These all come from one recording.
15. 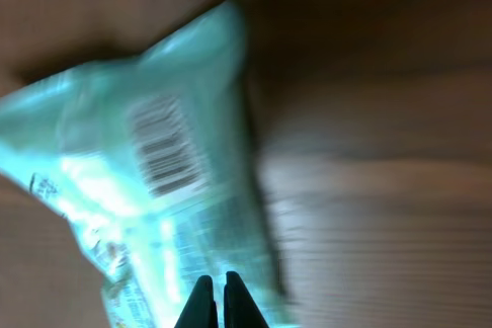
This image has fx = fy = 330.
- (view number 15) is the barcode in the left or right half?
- Left
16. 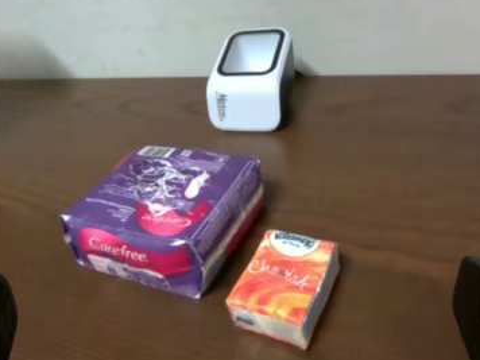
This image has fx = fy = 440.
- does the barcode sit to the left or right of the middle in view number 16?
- Left
